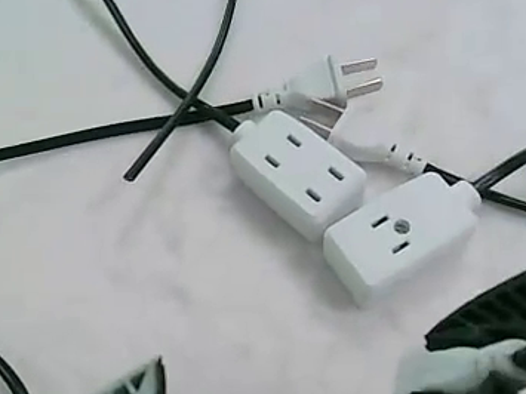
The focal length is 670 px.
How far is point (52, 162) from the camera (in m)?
0.290
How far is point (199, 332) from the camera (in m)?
0.250
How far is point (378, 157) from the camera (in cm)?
26.3
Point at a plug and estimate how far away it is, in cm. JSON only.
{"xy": [423, 218], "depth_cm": 23.9}
